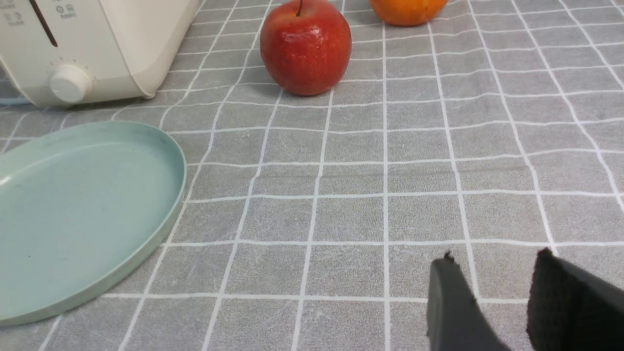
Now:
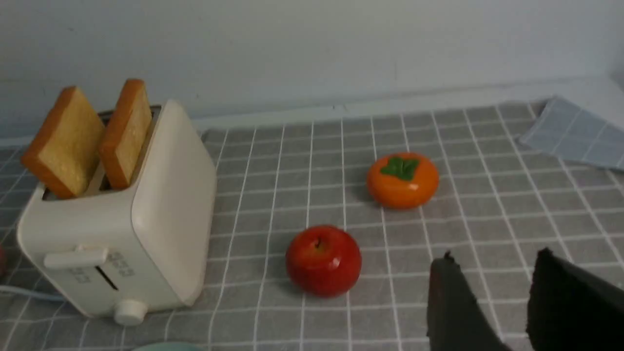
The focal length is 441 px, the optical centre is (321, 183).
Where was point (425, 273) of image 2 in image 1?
[426, 76]
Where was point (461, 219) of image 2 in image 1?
[475, 31]
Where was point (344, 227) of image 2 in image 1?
hidden
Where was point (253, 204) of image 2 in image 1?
[237, 30]
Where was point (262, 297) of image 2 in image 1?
[230, 94]
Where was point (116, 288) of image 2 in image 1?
[54, 43]
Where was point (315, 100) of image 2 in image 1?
out of view
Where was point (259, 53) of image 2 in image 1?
out of view
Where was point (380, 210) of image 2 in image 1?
[381, 29]
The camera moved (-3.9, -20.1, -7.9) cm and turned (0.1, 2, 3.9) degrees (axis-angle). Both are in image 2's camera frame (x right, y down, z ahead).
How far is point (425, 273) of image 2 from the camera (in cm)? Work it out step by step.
Match in image 1: (426, 76)
Lens distortion: small
Without the rotation = (426, 76) rotated by (-0.1, -2, -3.9) degrees = (402, 71)
Parallax in y = 71 - 273 = -202 px
Pixels from centre = 71 - 183 = -112 px
Depth = (focal length × move down - pixels from centre × move ahead) / parallax = (441 × (-20.1) - (-112) × (-7.9)) / (-202) = (-8864.1 - 884.8) / (-202) = -9748.9 / (-202) = 48.3 cm
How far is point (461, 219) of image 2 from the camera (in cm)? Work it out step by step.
Match in image 1: (475, 31)
Lens distortion: small
Without the rotation = (475, 31) rotated by (-0.1, -2, -3.9) degrees = (447, 24)
Parallax in y = 24 - 219 = -195 px
Pixels from centre = 24 - 183 = -159 px
Depth = (focal length × move down - pixels from centre × move ahead) / parallax = (441 × (-20.1) - (-159) × (-7.9)) / (-195) = (-8864.1 - 1256.1) / (-195) = -10120.2 / (-195) = 51.9 cm
